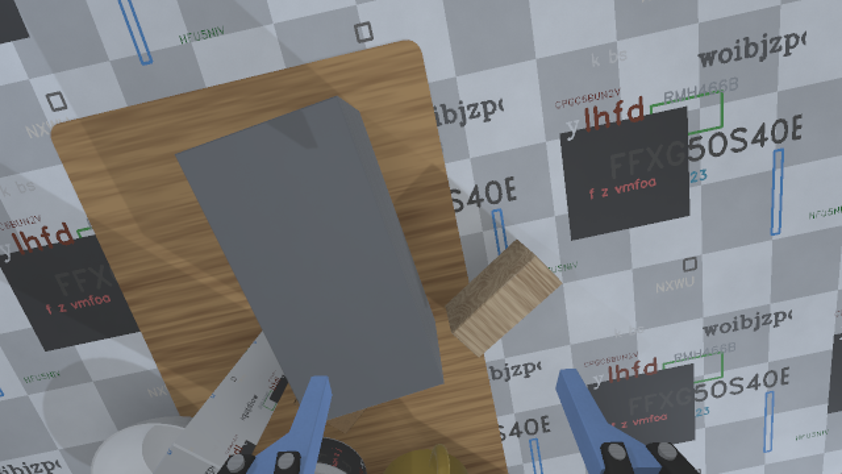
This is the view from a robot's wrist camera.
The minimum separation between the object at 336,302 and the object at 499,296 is 1.2 centimetres.
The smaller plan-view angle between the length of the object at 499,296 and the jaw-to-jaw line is 44 degrees.
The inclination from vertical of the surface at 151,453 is 90 degrees.
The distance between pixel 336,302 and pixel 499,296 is 10.9 centimetres.
